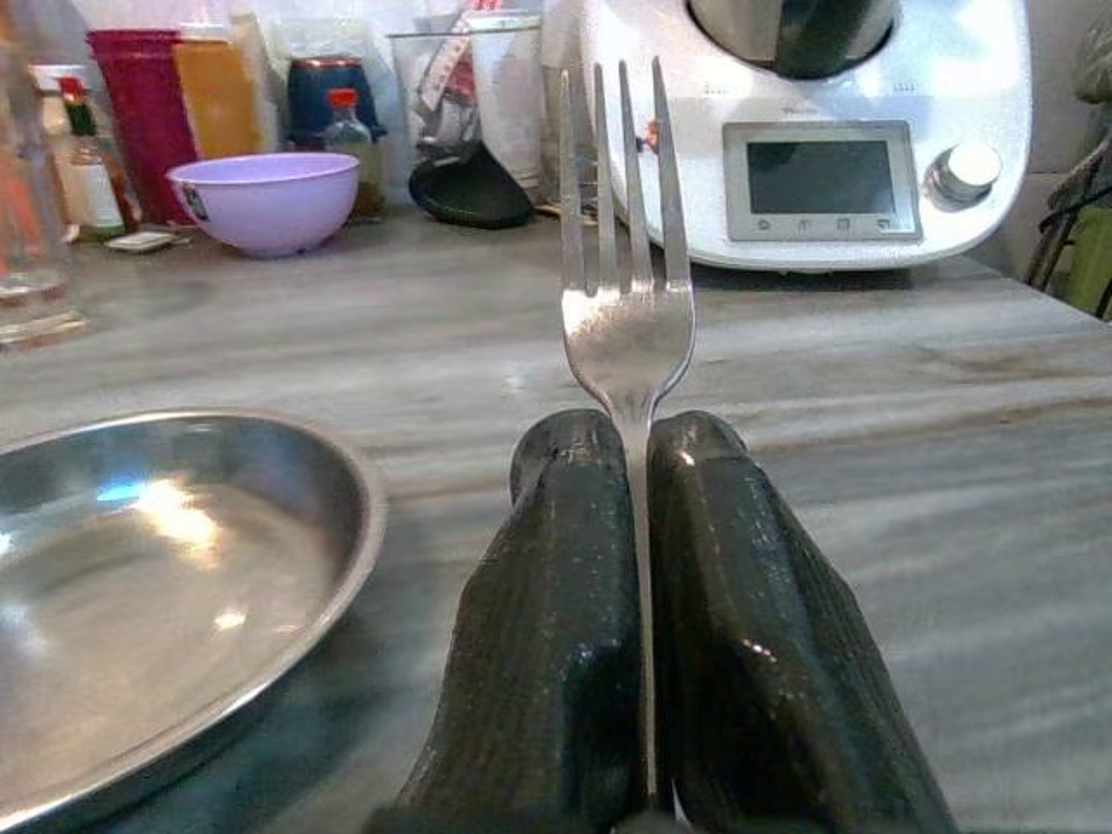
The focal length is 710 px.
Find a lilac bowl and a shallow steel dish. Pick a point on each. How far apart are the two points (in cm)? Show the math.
Lilac bowl: pixel (264, 204), depth ≈ 50.5 cm
Shallow steel dish: pixel (183, 548), depth ≈ 21.8 cm
Gap in the image plane ≈ 21.2 cm
Depth gap = 50.5 − 21.8 = 28.7 cm
Total distance = √(gap in the image plane² + depth gap²) = √(21.2² + 28.7²) = 35.7 cm
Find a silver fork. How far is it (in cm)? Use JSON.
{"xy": [628, 329], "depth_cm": 12.0}
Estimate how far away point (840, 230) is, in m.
0.43
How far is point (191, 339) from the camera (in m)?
0.40
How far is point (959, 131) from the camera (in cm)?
44.5
